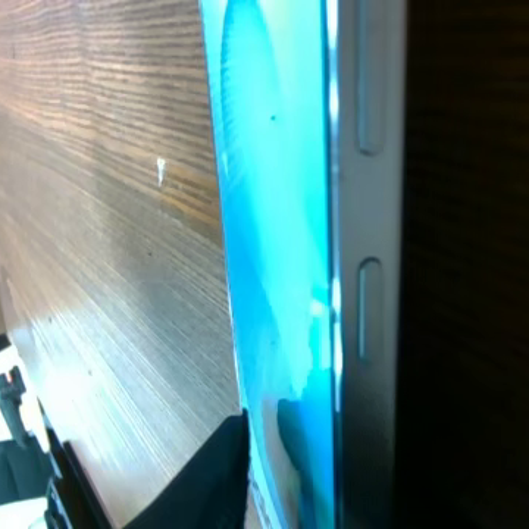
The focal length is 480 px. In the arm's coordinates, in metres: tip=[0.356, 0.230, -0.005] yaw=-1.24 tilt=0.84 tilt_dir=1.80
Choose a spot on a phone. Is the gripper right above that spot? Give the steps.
Phone: at (304, 56)
Spot straight below the gripper: (346, 414)
Offset right in the image ≈ 0.011 m, after correcting for the viewing angle (in raw pixels, the point is left of the landing spot)
Offset up in the image ≈ 0.069 m
Image right, in the arm's axes = (cos(yaw), sin(yaw)) = (cos(-1.24), sin(-1.24)) = (0.325, -0.946)
Image up, in the arm's axes = (-sin(yaw), cos(yaw)) = (0.946, 0.325)
Move = offset right × image right + offset up × image up = 0.011 × (0.325, -0.946) + 0.069 × (0.946, 0.325) = (0.069, 0.012) m
New position = tip + move = (0.356, 0.230) + (0.069, 0.012) = (0.425, 0.242) m
Distance to move = √(0.069² + 0.012²) = 0.070 m
Lined up (within 0.02 m)? 0.070 ≥ 0.02, so no
